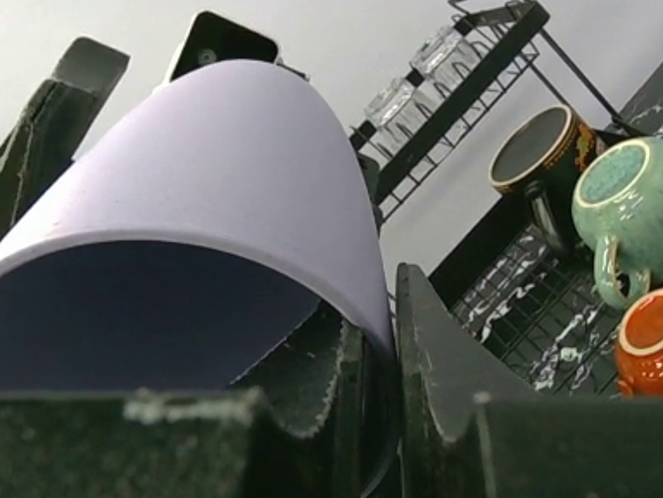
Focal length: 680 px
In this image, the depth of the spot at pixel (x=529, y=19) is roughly 19.5in.
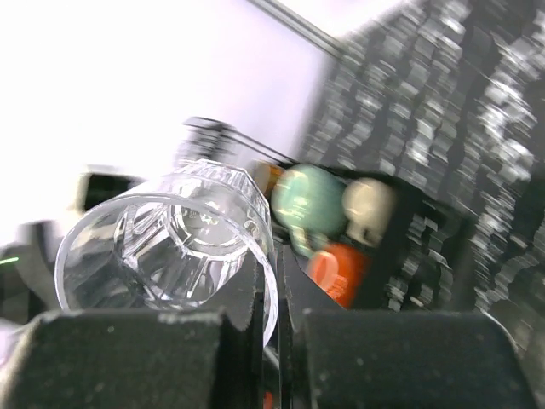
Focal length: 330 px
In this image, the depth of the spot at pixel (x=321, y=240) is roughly 19.9in.
